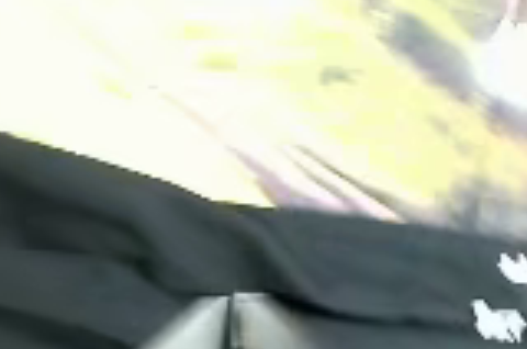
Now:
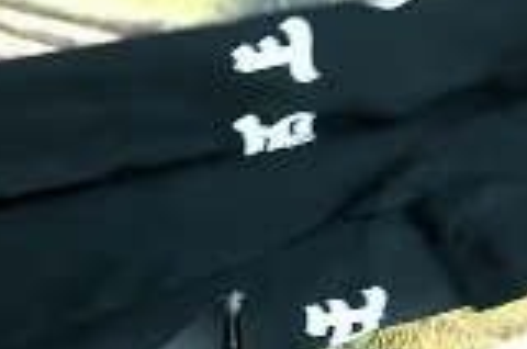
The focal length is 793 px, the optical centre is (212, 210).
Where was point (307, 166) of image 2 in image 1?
out of view
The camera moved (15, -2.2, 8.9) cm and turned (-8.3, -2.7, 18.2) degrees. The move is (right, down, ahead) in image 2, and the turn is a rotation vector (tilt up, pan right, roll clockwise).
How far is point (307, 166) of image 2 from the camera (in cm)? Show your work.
Same point in image 1: out of view, so can't triangulate
Depth ~ 32.4 cm
